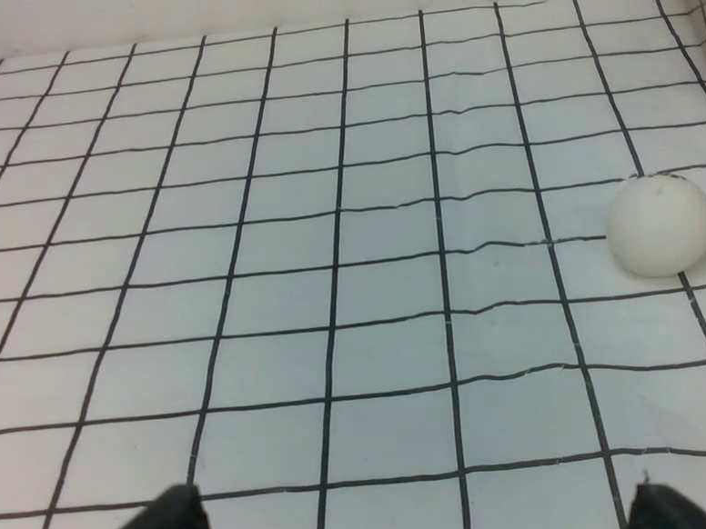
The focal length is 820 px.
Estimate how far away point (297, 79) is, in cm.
49.5
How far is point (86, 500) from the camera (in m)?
0.29
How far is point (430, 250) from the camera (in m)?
0.37
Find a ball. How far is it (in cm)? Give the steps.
Location: (661, 224)
Opposite edges: (660, 174), (660, 276)
Span in pixels = 276 - 174 = 102 px
Actual span ≈ 4.0 cm
Distance = focal length · actual span / span in pixels = 820 · 4.0 / 102 = 32.2 cm
